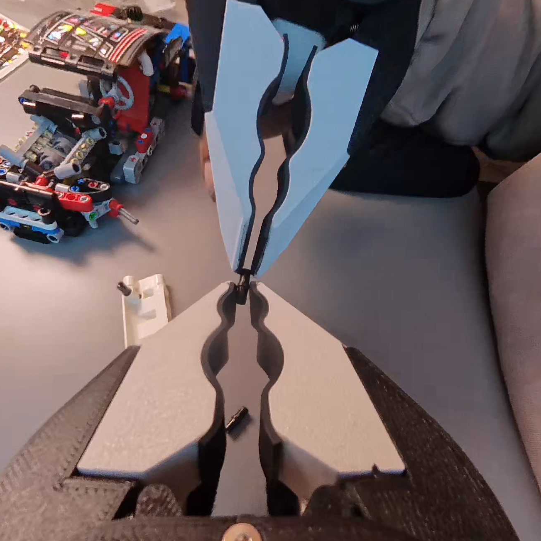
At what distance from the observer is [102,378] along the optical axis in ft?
0.26

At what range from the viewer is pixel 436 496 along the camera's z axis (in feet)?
0.19

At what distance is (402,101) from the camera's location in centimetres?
29.0

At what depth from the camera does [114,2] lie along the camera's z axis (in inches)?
15.73

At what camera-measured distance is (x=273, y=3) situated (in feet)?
0.50

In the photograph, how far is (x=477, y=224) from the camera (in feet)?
1.05

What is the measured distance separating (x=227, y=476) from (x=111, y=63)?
26.5cm

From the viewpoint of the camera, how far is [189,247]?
241 mm

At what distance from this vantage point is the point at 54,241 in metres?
0.21

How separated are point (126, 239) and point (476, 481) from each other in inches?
9.11

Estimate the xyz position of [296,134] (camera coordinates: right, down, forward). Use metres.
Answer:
(0.010, -0.060, 0.166)

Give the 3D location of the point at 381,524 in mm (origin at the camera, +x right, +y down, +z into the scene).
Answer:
(18, 43, 52)

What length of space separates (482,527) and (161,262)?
0.698ft

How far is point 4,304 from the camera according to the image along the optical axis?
185 mm

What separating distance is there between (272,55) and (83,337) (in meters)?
0.17

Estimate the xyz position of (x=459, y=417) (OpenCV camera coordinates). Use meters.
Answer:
(0.113, 0.091, 0.201)
